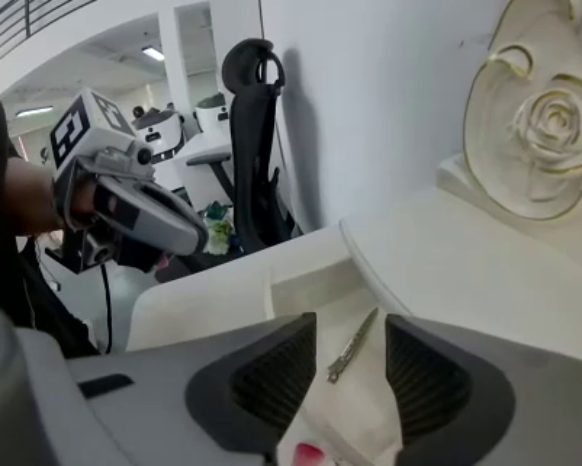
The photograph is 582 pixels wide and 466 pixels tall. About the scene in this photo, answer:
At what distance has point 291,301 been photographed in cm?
20.2

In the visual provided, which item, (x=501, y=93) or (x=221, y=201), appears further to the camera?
(x=221, y=201)

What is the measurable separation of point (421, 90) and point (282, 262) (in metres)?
0.301

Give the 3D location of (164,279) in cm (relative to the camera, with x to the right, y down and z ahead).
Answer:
(-51.7, 18.9, 87.9)

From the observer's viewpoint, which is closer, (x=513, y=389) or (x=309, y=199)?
(x=513, y=389)

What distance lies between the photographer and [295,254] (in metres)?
0.320

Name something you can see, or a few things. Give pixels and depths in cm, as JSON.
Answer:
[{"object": "open drawer", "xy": [308, 282], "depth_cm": 19.8}]

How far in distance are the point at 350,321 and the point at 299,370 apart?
127mm

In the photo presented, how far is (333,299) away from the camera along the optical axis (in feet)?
0.723

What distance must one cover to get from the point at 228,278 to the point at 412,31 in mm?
417

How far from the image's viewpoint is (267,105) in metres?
0.828

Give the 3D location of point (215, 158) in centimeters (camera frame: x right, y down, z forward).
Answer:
(-40.8, -37.9, 113.6)

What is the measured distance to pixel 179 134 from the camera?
7.588 feet

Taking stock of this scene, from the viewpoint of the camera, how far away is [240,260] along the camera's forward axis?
338mm

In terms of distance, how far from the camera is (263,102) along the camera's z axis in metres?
0.698

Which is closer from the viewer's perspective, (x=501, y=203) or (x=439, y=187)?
(x=501, y=203)

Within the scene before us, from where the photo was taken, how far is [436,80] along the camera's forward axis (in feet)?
0.603
